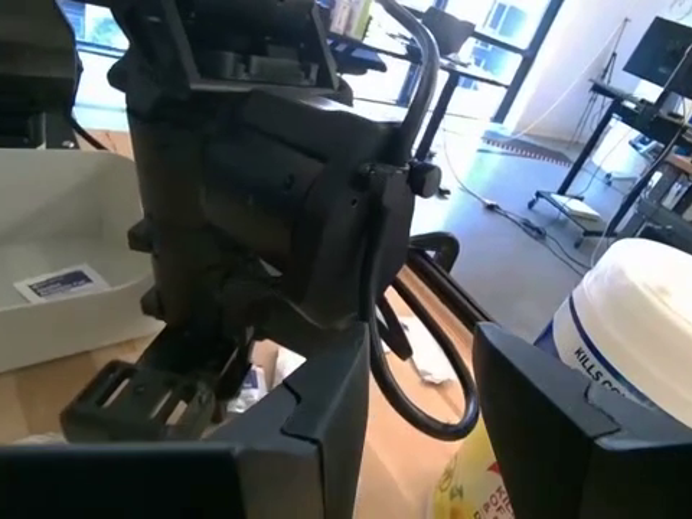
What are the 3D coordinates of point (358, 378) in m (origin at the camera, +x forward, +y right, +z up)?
(0.083, 0.002, -0.021)

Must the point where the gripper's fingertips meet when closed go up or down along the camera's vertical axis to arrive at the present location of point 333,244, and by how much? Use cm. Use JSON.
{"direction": "up", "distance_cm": 2.3}

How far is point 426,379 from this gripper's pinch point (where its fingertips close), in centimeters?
31.2

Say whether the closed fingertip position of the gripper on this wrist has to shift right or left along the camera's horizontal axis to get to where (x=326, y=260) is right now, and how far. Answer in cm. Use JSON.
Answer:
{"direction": "left", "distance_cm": 2.5}

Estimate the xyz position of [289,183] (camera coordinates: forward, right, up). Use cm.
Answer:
(15.4, -1.8, 2.5)

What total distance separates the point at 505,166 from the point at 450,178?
942 millimetres

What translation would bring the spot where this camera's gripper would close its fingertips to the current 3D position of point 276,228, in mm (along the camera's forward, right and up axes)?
(47, -42, 28)

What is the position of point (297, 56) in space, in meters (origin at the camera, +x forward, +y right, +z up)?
(0.200, -0.020, 0.086)

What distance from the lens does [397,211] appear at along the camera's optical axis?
0.162 m

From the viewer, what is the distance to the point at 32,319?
28.3cm

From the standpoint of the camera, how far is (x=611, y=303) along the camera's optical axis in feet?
0.605

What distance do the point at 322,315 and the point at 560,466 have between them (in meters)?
0.107

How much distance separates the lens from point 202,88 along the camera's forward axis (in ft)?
0.523

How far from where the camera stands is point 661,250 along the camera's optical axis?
0.213 metres

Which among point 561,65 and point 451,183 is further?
point 561,65

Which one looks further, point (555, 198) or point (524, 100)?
point (524, 100)

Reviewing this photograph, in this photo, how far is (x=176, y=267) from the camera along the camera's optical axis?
22.0 centimetres

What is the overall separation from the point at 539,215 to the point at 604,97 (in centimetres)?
116.8

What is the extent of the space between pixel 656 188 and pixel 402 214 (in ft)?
11.405

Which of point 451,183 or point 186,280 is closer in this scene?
point 186,280

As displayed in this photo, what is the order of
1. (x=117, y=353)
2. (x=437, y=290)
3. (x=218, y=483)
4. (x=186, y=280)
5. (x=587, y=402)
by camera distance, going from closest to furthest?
1. (x=218, y=483)
2. (x=587, y=402)
3. (x=186, y=280)
4. (x=117, y=353)
5. (x=437, y=290)

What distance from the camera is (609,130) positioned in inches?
137.50

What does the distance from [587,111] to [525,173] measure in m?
1.373

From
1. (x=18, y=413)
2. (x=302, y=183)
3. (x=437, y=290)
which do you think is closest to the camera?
(x=302, y=183)

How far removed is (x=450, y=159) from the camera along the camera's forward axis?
152.77 inches

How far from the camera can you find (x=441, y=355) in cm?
43.6

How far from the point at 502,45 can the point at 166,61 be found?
16.291 ft
